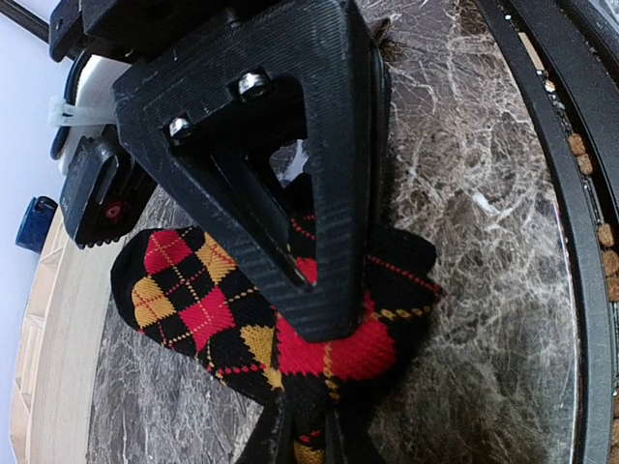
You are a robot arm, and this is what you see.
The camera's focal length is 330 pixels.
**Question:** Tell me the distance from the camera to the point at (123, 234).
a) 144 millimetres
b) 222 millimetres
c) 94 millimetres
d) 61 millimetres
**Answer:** a

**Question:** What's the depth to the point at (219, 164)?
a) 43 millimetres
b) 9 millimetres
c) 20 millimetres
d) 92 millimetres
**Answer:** d

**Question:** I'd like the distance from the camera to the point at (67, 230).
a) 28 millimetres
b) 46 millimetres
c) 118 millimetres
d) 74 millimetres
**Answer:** c

